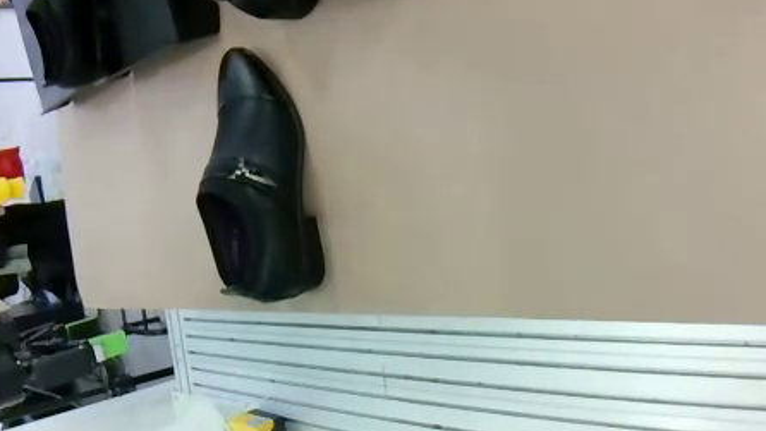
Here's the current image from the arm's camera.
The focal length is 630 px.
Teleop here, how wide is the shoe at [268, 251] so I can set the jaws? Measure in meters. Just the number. 0.101
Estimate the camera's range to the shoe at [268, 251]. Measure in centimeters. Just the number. 57.8
